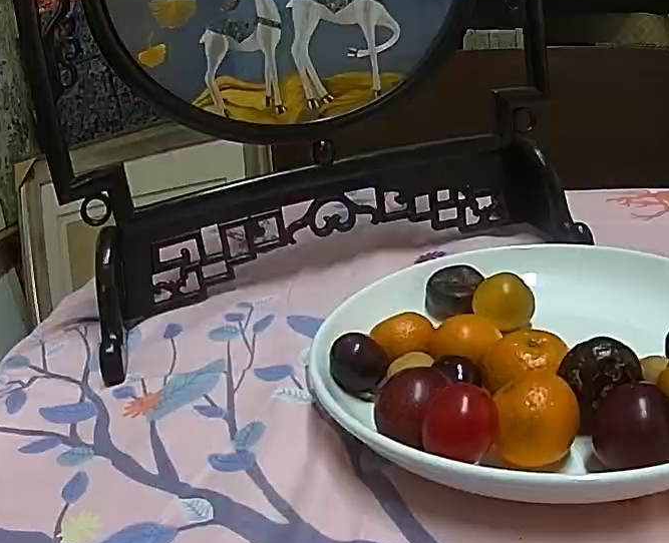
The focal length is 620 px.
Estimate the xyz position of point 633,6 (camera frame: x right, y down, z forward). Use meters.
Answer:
(0.590, -0.588, 1.104)

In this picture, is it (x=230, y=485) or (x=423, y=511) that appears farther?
(x=230, y=485)

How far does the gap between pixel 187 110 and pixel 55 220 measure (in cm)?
106.0

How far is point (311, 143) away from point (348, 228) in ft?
0.253

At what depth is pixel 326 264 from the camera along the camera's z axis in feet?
1.706

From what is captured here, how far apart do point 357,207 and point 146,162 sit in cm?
90.8

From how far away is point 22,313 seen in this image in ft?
4.729

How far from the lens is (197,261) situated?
18.93 inches

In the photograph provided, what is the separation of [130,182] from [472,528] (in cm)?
122.3

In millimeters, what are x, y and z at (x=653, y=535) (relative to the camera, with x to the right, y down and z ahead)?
(125, 100, 201)

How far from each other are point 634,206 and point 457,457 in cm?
45.4

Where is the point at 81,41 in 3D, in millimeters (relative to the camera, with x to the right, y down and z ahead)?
(-191, -179, 416)

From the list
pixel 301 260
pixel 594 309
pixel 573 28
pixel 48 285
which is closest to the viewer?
pixel 594 309

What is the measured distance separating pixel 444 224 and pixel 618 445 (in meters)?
0.324

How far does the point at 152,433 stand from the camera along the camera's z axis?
13.19 inches

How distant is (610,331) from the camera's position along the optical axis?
348mm

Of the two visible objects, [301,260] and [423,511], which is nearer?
[423,511]

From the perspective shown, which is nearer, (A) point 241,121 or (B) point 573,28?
(A) point 241,121

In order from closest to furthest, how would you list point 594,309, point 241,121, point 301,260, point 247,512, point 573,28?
1. point 247,512
2. point 594,309
3. point 241,121
4. point 301,260
5. point 573,28

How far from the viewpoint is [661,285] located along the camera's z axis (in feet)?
1.176

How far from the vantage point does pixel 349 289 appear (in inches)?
18.42

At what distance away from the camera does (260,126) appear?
0.454 m

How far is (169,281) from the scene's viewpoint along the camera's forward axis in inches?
19.02
